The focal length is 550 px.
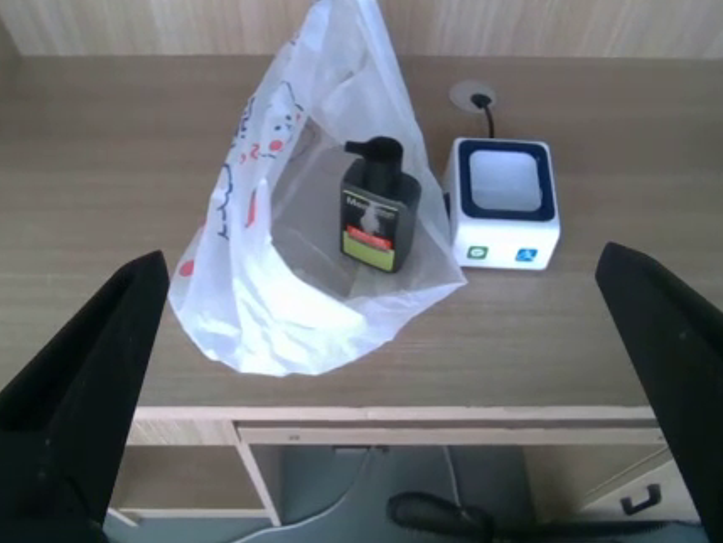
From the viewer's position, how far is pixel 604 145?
665mm

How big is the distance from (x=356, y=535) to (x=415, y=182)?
815 mm

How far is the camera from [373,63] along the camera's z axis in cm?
56.5

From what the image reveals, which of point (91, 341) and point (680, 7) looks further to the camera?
point (680, 7)

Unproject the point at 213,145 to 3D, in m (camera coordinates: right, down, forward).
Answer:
(-0.167, -0.139, 0.626)

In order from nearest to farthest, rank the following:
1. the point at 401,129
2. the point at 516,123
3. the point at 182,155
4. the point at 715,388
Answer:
the point at 715,388 → the point at 401,129 → the point at 182,155 → the point at 516,123

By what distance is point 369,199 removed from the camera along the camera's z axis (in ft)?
1.527

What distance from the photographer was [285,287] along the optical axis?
38.5cm

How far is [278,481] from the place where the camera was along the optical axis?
1.011 m

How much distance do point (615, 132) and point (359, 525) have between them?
80.6 cm

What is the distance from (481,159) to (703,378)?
0.470 m

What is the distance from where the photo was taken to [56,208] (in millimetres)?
559

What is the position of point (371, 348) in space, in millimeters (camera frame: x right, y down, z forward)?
(6, 60, 439)

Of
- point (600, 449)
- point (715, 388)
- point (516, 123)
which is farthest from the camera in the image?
point (600, 449)

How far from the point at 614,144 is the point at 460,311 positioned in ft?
1.000

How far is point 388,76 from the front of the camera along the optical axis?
55.9 centimetres

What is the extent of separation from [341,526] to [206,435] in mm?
604

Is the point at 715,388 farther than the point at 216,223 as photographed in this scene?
No

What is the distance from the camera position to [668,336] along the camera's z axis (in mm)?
104

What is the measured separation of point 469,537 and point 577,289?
0.710 m

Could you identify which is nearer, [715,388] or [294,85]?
[715,388]

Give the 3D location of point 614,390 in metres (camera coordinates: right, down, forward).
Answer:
(0.211, 0.100, 0.487)

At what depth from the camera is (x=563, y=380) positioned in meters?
0.488
